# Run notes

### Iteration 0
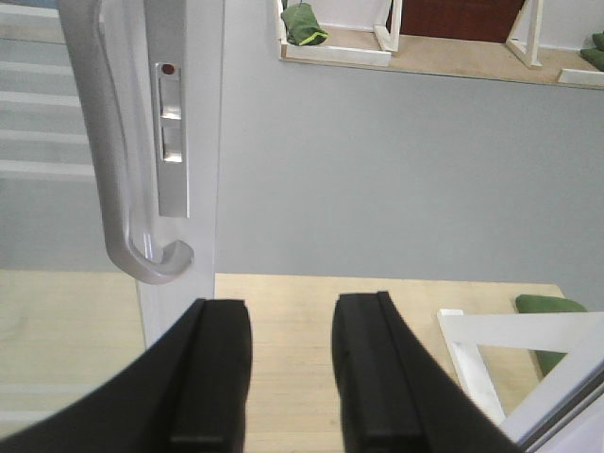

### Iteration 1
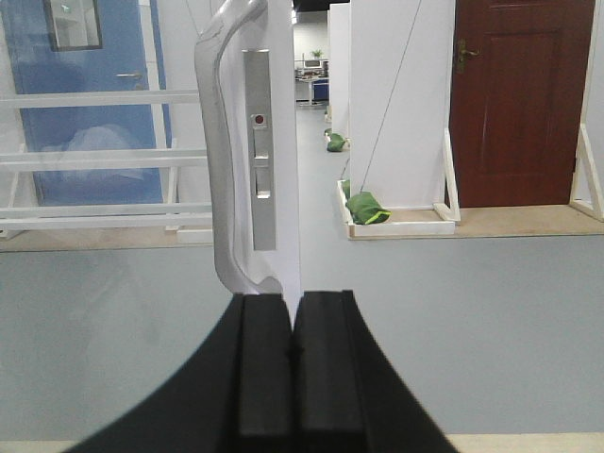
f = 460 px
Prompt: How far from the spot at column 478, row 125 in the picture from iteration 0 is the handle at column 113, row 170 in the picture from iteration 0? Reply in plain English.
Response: About 2.15 meters, straight-line.

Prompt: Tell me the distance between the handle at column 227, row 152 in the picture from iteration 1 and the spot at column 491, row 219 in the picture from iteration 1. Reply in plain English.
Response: About 2.77 meters apart.

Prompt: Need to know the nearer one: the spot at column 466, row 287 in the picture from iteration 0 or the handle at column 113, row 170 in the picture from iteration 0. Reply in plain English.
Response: That would be the handle at column 113, row 170 in the picture from iteration 0.

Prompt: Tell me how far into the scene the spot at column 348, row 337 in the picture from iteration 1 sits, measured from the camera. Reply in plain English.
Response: 0.10 meters, roughly.

